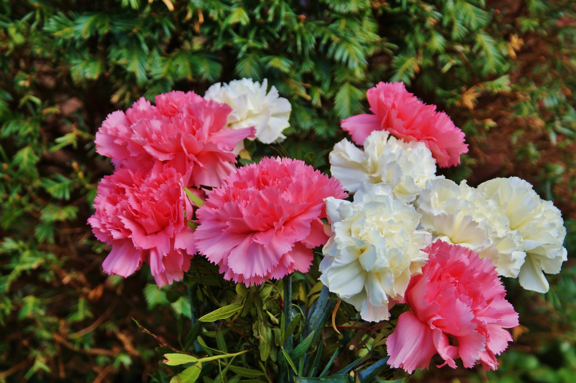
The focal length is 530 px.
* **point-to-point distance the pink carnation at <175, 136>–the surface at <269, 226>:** 7.3 cm
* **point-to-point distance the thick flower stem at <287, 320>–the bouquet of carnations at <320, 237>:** 6.3 cm
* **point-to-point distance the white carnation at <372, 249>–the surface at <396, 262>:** 1.2 cm
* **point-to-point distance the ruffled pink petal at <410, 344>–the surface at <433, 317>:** 1.6 cm
